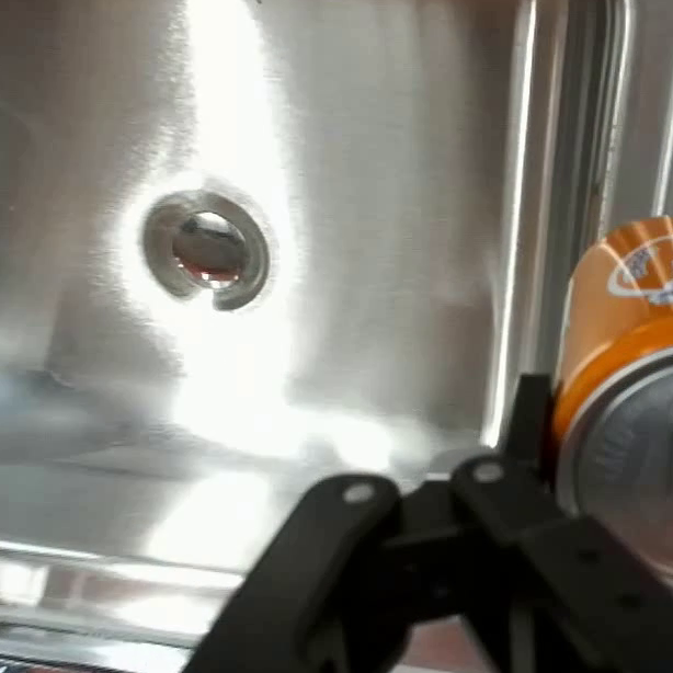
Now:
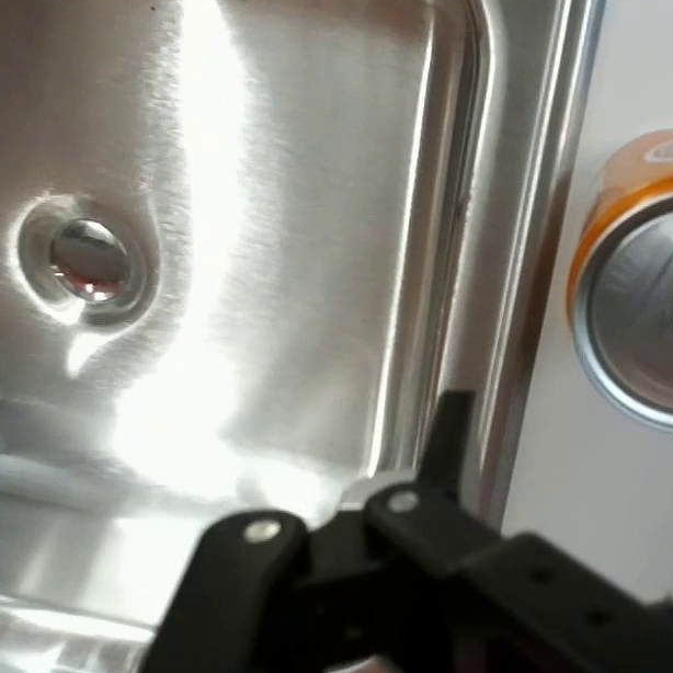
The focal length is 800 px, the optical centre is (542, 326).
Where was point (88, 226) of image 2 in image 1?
[207, 219]
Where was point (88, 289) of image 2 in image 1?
[205, 279]
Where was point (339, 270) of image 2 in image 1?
[451, 238]
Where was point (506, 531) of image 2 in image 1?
hidden
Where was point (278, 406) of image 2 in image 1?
[398, 374]
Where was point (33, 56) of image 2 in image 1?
[144, 58]
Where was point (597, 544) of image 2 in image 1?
out of view
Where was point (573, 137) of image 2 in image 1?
out of view
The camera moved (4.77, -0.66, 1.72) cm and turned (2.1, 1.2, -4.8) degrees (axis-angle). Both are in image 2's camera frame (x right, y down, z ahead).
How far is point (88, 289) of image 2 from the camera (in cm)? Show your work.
Match in image 1: (205, 279)
Lens distortion: small
Without the rotation = (205, 279) rotated by (-2.1, -1.2, 4.8) degrees = (190, 279)
Parallax in x = 190 - 88 = 102 px
Pixels from centre = 190 - 542 = -352 px
Depth = (focal length * move right - pixels from centre * move ahead) / parallax = (800 * 4.77 - (-352) * 1.72) / 102 = (3816 - (-605.44)) / 102 = 4421.44 / 102 = 43.3 cm
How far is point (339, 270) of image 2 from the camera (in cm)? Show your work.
Match in image 1: (451, 238)
Lens distortion: small
Without the rotation = (451, 238) rotated by (-2.1, -1.2, 4.8) degrees = (441, 259)
Parallax in x = 441 - 339 = 102 px
Pixels from centre = 441 - 542 = -101 px
Depth = (focal length * move right - pixels from centre * move ahead) / parallax = (800 * 4.77 - (-101) * 1.72) / 102 = (3816 - (-173.72)) / 102 = 3989.72 / 102 = 39.1 cm
